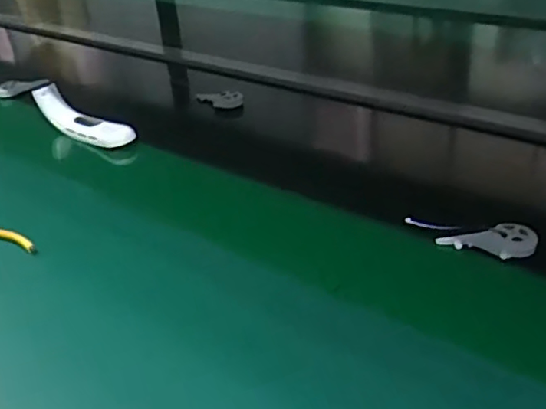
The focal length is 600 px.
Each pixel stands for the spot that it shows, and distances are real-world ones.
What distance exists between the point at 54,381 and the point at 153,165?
1.094 ft

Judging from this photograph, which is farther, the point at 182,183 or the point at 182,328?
the point at 182,183

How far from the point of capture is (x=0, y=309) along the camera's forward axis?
643 mm

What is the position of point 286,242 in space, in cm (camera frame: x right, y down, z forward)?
(1.6, 4.6, 72.2)

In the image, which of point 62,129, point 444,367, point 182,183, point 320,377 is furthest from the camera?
point 62,129

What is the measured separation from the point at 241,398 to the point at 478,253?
0.30m

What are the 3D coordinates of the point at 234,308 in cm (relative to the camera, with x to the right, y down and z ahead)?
(-4.2, 11.3, 64.7)

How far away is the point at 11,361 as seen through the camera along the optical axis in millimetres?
639

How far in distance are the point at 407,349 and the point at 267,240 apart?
0.772 feet

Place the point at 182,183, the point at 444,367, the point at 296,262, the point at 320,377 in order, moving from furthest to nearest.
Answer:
the point at 182,183 > the point at 296,262 > the point at 320,377 > the point at 444,367

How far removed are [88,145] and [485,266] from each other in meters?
0.60

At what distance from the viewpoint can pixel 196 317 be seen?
652mm

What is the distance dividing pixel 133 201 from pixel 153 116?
118.6cm

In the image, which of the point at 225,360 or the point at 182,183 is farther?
the point at 182,183

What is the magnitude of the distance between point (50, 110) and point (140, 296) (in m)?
0.44

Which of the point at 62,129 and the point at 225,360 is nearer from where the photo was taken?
the point at 225,360

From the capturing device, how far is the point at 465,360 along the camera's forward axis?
533 mm

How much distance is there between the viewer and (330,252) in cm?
69.2

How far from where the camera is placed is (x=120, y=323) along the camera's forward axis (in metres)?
0.66

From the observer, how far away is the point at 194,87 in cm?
196.2

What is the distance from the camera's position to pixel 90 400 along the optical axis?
654 mm

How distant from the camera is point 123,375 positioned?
2.160ft

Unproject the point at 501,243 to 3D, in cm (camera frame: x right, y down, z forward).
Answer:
(23.5, 4.0, 62.9)
